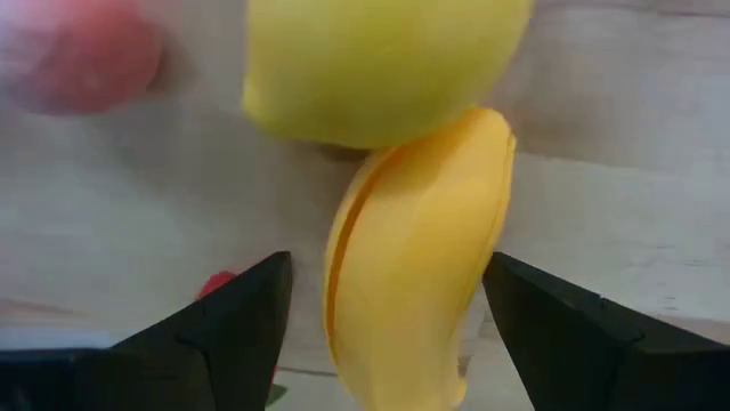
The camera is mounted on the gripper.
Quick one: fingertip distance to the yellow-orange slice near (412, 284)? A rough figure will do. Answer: 3cm
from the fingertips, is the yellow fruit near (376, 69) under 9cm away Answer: yep
